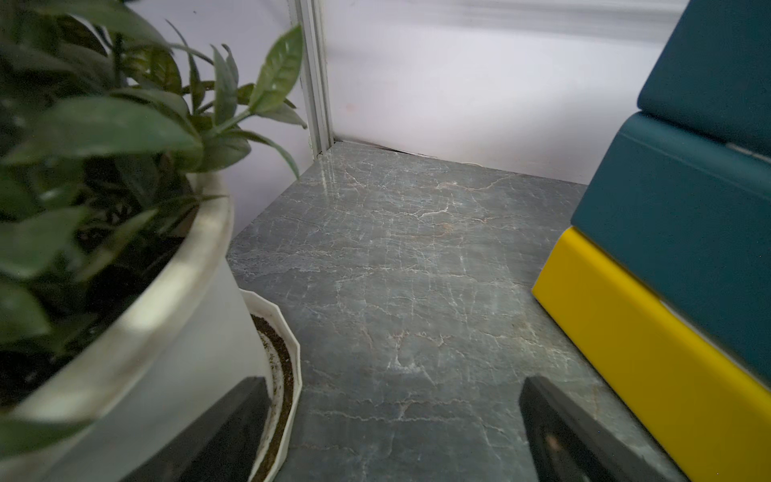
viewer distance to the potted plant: 1.7 inches
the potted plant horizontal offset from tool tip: left: 1.7 inches
